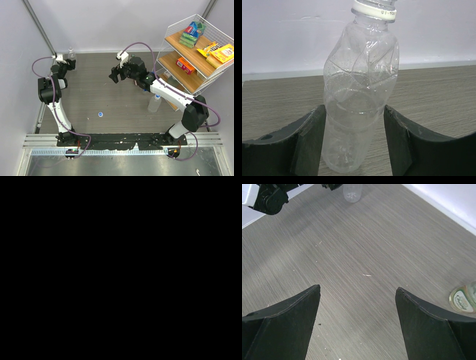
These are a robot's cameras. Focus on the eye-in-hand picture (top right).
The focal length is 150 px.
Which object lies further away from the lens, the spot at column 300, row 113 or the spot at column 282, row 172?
the spot at column 300, row 113
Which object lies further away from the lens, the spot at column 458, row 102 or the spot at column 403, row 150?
the spot at column 458, row 102
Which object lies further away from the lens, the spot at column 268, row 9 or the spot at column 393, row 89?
the spot at column 393, row 89
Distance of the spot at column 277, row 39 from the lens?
11.7 inches
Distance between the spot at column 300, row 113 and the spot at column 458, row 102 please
12.8 inches
